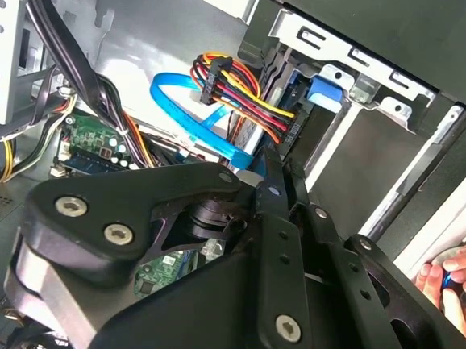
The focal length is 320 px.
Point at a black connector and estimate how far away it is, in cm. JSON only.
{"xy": [221, 64], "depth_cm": 15.8}
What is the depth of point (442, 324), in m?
0.092
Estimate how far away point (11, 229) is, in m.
0.300
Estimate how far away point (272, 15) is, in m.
0.130
